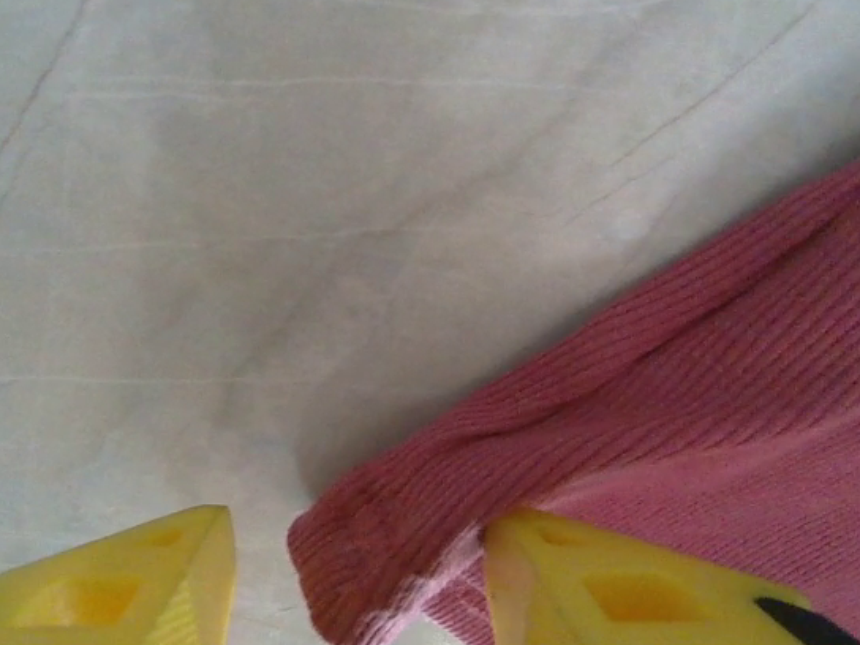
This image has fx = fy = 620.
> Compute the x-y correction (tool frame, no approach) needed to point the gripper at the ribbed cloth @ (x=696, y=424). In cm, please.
Slide 4.7 centimeters right and 2.0 centimeters up.
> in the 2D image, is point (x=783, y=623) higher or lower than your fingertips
Point (x=783, y=623) is lower in the 2D image.
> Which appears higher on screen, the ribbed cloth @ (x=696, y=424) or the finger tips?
The ribbed cloth @ (x=696, y=424) is higher in the camera image.
